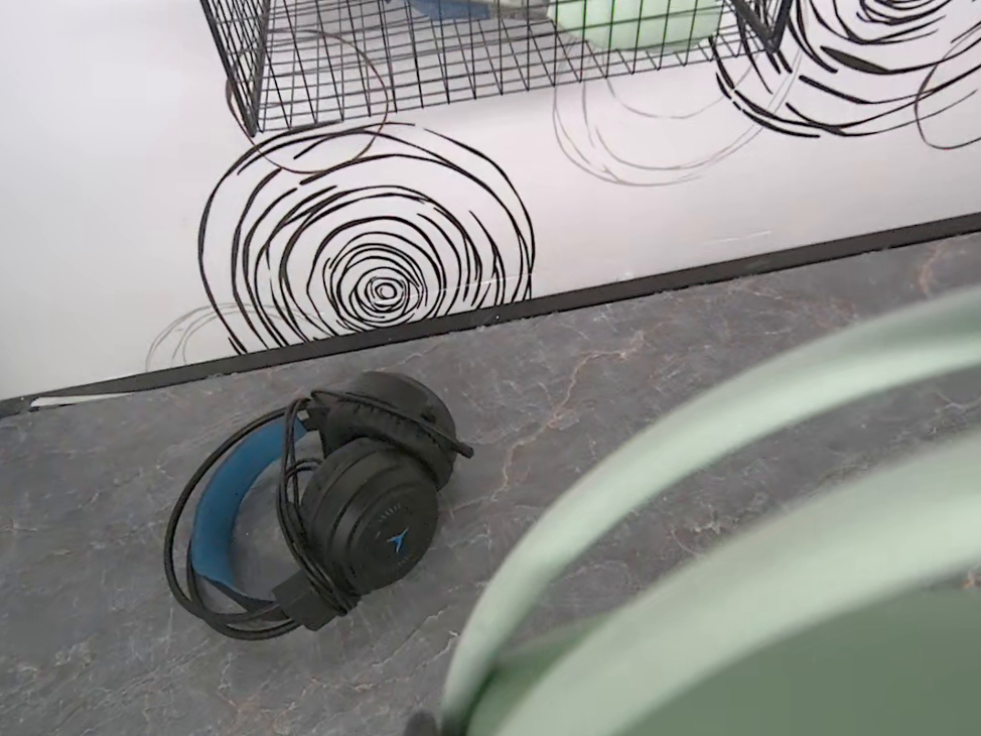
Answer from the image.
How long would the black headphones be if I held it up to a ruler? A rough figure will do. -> 255 millimeters
